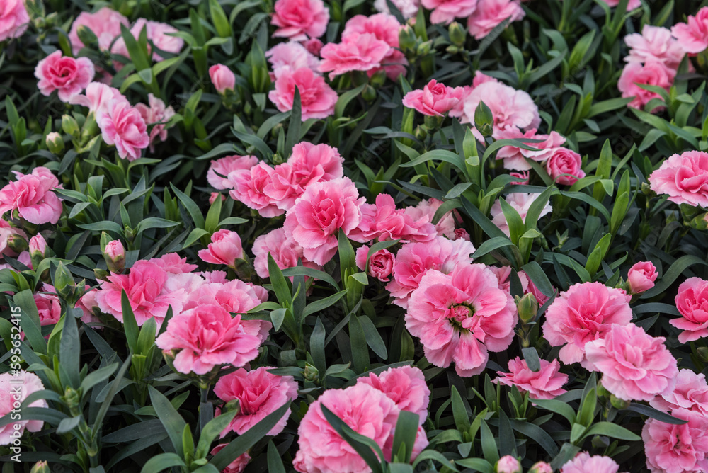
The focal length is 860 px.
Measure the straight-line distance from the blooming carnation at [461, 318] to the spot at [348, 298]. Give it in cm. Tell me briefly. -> distance from the blooming carnation at [461, 318] to the spot at [348, 298] is roughly 5.9 centimeters
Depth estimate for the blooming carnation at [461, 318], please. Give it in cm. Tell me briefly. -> The blooming carnation at [461, 318] sits 40.9 centimeters from the camera.
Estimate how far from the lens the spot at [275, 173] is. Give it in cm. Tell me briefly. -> The estimated depth of the spot at [275, 173] from the camera is 45.6 centimeters.
